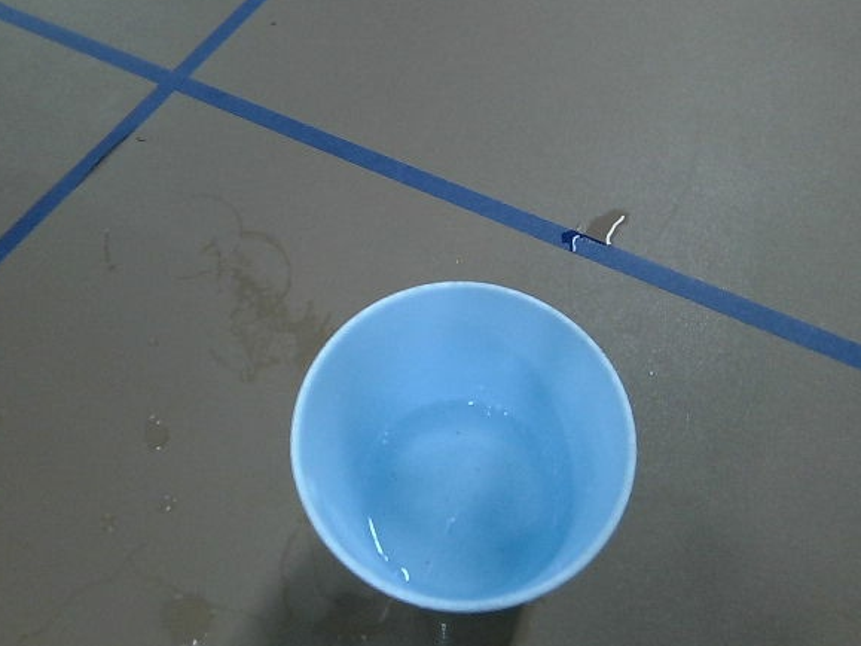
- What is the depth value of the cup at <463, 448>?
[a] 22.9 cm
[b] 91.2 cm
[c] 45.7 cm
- a
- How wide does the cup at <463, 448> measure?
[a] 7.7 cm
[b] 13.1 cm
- a
